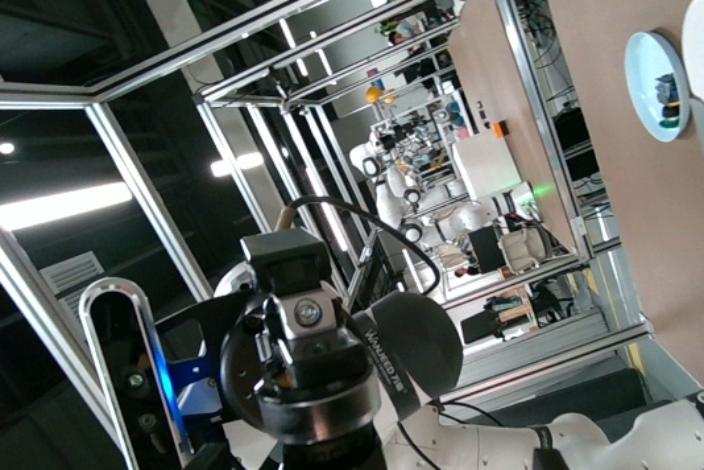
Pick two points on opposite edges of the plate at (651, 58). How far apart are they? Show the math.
True span: about 17.9 cm
Opposite edges: (644, 32), (671, 140)
Span in pixels = sqrt((671 - 644)^2 + (140 - 32)^2) = 111 px
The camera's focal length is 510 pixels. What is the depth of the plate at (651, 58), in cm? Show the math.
Depth = focal length * true span / span in pixels = 510 * 17.9 / 111 = 82.2 cm
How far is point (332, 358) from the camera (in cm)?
19.6
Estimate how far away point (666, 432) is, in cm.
80.9
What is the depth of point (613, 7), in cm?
91.9
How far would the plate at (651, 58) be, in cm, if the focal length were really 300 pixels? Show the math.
Depth = focal length * true span / span in pixels = 300 * 17.9 / 111 = 48.4 cm
